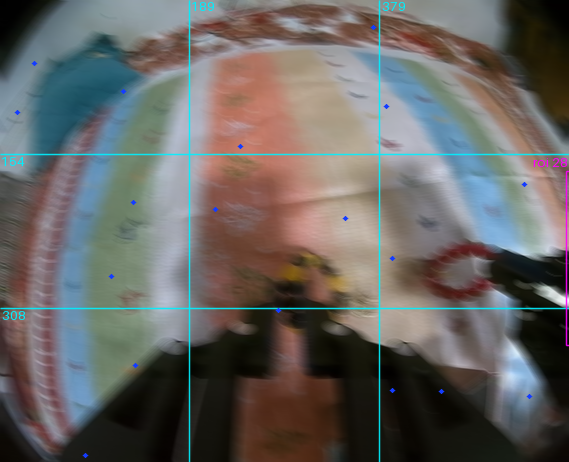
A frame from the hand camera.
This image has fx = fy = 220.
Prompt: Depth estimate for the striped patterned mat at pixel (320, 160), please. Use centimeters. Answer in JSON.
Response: {"value_cm": 23.8}

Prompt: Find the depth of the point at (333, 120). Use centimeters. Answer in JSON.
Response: {"value_cm": 26.3}

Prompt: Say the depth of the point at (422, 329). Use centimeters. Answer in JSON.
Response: {"value_cm": 16.5}

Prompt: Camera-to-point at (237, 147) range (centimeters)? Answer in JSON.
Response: {"value_cm": 24.7}

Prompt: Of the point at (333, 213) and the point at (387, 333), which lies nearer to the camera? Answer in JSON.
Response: {"value": "point at (387, 333)"}

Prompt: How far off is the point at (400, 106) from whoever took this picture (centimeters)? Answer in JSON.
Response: {"value_cm": 27.8}

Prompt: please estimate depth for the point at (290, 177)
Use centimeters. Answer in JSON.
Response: {"value_cm": 22.9}

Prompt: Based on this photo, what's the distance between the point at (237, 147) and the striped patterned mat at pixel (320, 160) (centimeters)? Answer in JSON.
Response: {"value_cm": 10.1}

